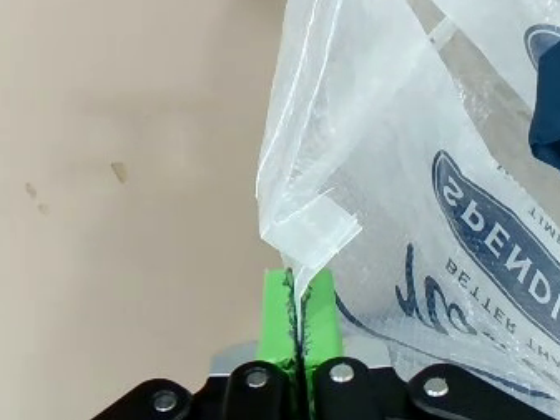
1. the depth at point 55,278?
The distance between the lens and point 55,278 is 36.0 cm.
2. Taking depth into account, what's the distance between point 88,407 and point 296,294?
The actual distance between point 88,407 and point 296,294 is close to 29.0 cm.
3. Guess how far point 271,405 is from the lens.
The camera is separated from point 271,405 by 10.0 cm.
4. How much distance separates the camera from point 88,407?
In this image, the depth of point 88,407 is roughly 37.3 cm.
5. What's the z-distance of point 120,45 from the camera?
Measured from the camera, point 120,45 is 33.8 cm away.
